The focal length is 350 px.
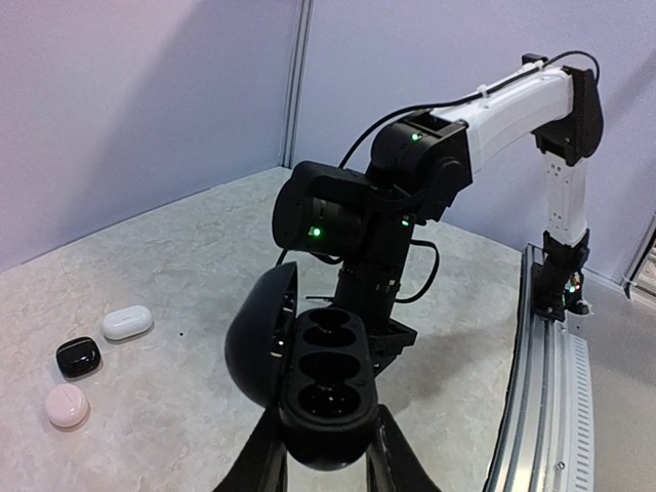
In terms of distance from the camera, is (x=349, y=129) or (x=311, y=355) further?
(x=349, y=129)

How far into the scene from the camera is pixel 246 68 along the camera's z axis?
0.77m

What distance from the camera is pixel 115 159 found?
56.5 centimetres

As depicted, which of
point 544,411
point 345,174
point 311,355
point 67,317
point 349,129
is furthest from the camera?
point 349,129

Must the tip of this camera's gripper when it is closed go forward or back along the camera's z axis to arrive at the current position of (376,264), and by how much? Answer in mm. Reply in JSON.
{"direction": "forward", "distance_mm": 204}

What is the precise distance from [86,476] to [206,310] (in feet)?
0.86

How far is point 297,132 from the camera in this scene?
1.02 meters

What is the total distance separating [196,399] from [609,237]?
35.29 inches

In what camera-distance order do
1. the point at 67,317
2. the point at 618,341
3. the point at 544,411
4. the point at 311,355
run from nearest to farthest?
the point at 311,355, the point at 544,411, the point at 67,317, the point at 618,341

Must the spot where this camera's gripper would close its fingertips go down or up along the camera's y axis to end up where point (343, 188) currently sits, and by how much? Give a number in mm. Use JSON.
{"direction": "up", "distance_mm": 92}

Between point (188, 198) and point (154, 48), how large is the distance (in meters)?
0.33

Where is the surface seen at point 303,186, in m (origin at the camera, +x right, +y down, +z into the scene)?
(-0.016, -0.040, 0.251)

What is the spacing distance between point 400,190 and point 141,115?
55.3cm

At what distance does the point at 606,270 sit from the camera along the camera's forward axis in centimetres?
67.2

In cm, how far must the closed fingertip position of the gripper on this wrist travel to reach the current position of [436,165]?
21.3

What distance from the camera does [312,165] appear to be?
25.7cm

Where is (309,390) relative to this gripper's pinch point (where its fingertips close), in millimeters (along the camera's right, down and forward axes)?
(-4, -18, -15)

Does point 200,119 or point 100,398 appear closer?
point 100,398

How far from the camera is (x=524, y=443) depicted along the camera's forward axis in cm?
30.4

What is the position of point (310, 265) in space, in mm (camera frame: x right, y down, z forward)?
(-25, 40, 566)

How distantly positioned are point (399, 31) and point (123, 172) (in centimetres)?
71.2

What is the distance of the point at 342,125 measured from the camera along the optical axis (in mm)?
929

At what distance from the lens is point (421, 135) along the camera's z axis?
0.865 ft

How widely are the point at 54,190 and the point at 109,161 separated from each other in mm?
120

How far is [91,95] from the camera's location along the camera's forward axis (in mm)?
471

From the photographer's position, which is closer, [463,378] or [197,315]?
[463,378]

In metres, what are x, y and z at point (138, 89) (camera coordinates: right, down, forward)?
(-0.351, -0.286, 0.551)
